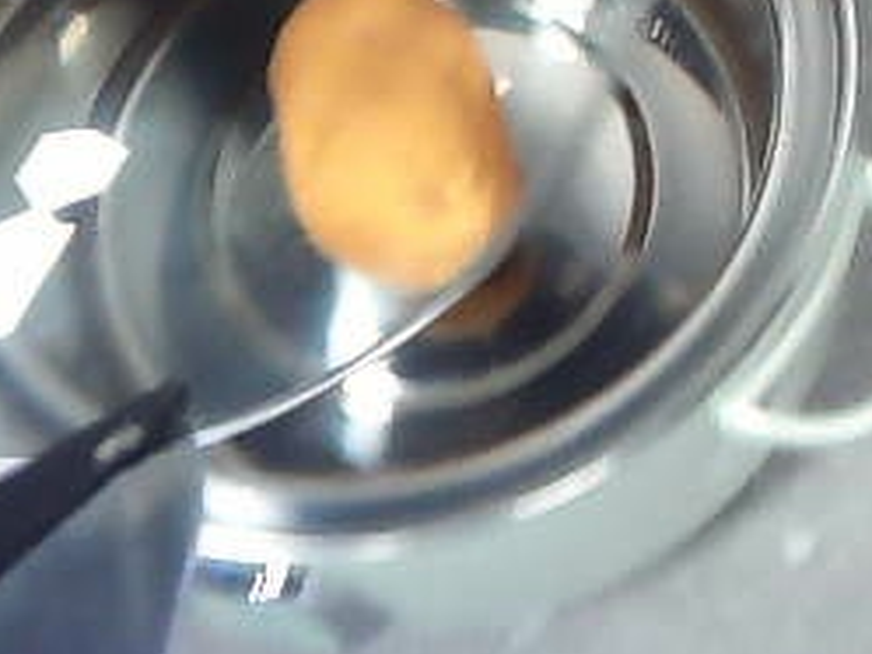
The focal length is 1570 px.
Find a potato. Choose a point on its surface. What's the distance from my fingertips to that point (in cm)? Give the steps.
Where the fingertips would meet: at (629, 421), depth: about 13.4 cm
Potato: at (390, 127), depth: about 40.5 cm
Forward = object depth - fingertip depth = 40.5 - 13.4 = 27.1 cm
Right of the fingertips: about -6.2 cm
Down from the fingertips: about -2.3 cm
Distance = sqrt(forward^2 + right^2 + down^2) = sqrt(27.1^2 + (-6.2)^2 + (-2.3)^2) = 27.9 cm
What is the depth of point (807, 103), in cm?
36.9
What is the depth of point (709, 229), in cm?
45.6
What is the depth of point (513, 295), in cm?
46.4
